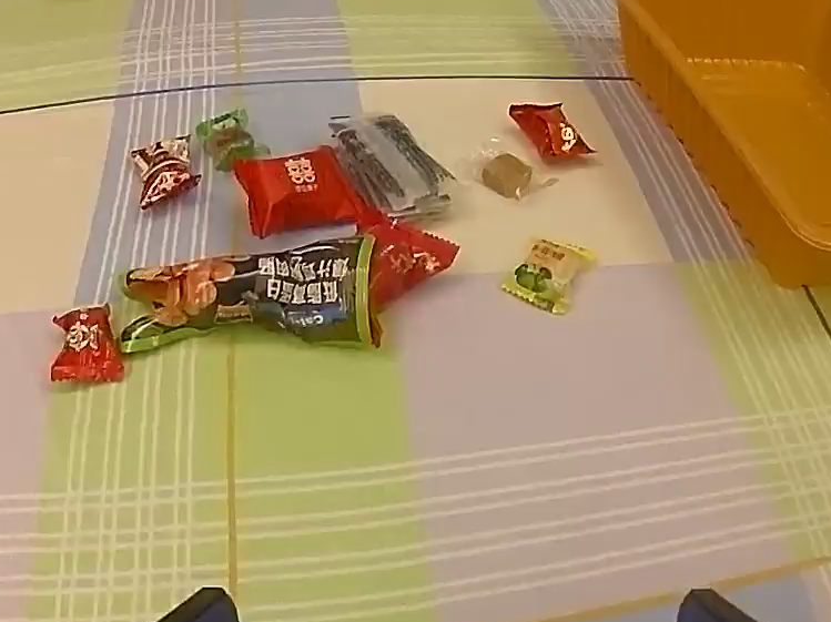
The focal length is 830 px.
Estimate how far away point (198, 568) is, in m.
0.290
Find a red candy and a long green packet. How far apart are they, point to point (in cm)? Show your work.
Red candy: pixel (291, 191), depth ≈ 37.8 cm
Long green packet: pixel (310, 291), depth ≈ 34.3 cm
Difference in the image plane ≈ 5.5 cm
Depth difference = 37.8 - 34.3 = 3.5 cm
Total distance = √(difference in the image plane² + depth difference²) = √(5.5² + 3.5²) = 6.5 cm
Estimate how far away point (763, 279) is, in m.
0.417
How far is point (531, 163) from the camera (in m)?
0.451
